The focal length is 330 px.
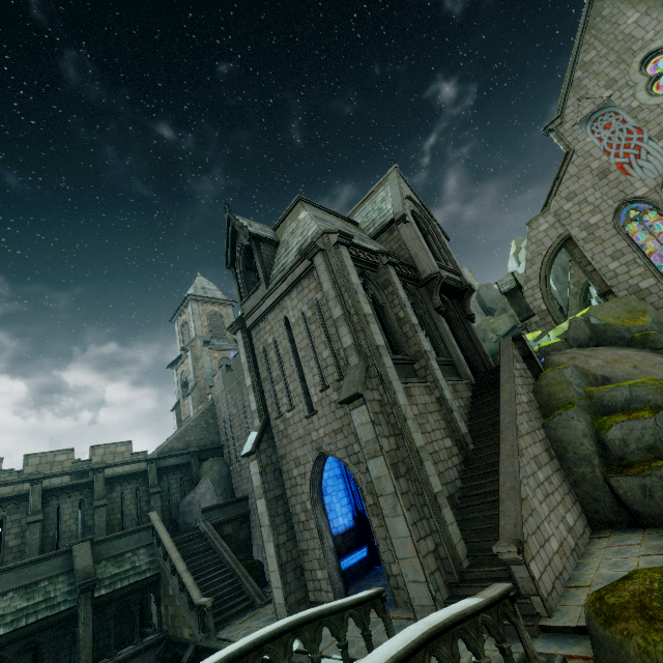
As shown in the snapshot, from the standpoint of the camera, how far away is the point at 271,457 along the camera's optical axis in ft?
47.9

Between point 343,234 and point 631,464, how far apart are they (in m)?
12.0

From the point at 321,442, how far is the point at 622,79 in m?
26.7

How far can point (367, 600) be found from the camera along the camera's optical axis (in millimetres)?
7363

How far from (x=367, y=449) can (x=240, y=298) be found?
1127 cm

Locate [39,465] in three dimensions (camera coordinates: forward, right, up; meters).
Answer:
(18.42, -16.21, -7.46)

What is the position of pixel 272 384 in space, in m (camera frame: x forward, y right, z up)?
(15.65, -2.76, -2.52)

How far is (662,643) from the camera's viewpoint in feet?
14.9

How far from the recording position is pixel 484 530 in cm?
920

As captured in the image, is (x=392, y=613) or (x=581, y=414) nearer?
(x=392, y=613)

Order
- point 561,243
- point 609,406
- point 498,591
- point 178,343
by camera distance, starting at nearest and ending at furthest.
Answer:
point 498,591, point 609,406, point 561,243, point 178,343

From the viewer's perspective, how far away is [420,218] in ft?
70.4

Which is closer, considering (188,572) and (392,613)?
(392,613)

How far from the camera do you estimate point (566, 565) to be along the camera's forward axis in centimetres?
828

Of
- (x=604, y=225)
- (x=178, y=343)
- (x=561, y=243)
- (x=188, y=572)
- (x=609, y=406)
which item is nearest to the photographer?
(x=609, y=406)

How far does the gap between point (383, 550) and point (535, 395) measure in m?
8.35

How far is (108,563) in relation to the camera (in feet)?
52.0

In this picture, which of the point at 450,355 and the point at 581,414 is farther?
the point at 450,355

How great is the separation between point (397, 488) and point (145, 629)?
17.5 metres

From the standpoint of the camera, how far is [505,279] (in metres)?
23.1

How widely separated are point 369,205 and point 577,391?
16531 mm

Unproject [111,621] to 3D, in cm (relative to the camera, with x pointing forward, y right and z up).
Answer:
(1452, -964, -1268)

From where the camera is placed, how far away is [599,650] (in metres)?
5.46
